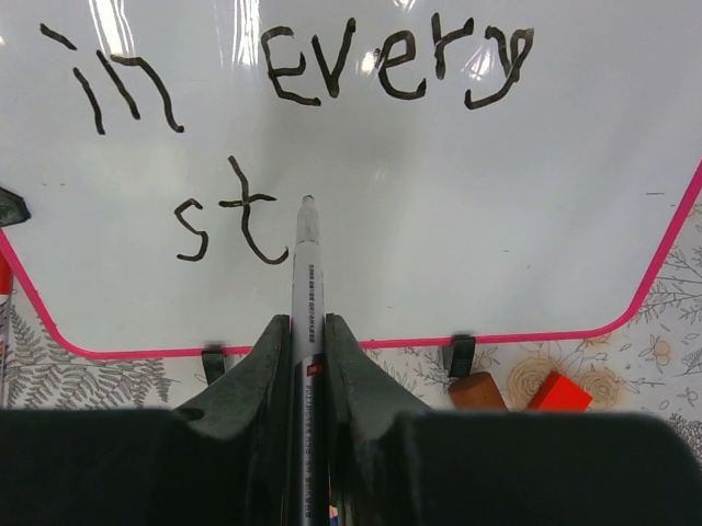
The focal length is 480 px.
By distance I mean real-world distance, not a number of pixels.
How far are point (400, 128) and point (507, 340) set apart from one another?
16.0 centimetres

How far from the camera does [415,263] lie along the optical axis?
261mm

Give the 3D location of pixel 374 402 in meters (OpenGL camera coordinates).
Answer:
(0.004, -0.024, -0.081)

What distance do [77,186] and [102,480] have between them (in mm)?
226

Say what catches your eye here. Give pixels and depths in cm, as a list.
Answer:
- whiteboard [499, 209]: 24.2 cm
- grey marker [306, 252]: 16.5 cm

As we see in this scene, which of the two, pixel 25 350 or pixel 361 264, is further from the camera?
pixel 25 350

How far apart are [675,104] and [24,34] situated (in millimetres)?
267

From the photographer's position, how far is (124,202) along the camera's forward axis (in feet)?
0.736

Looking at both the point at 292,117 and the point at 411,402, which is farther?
the point at 292,117

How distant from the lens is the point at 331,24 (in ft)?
0.595

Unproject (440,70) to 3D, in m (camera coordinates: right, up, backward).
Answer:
(0.036, 0.078, -0.196)

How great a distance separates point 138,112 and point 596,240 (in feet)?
0.763

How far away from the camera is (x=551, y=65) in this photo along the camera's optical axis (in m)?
0.198

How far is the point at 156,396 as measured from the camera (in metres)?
0.312

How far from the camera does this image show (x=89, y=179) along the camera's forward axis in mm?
215

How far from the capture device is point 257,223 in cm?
23.8

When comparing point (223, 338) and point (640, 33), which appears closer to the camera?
point (640, 33)

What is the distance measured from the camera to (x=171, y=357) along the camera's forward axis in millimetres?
299
